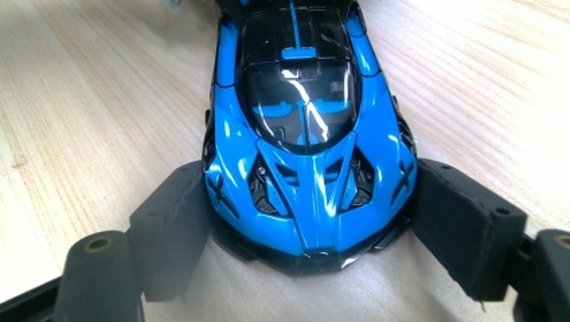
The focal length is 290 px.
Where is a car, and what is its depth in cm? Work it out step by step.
Location: (309, 160)
Endpoints: (205, 136), (412, 136)
Span in pixels = 412 - 205 = 207 px
Physical span ≈ 6.1 cm
Depth = focal length * physical span / span in pixels = 290 * 6.1 / 207 = 8.5 cm
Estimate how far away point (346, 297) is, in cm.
9.1
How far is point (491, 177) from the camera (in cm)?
11.2
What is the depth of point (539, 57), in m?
0.144
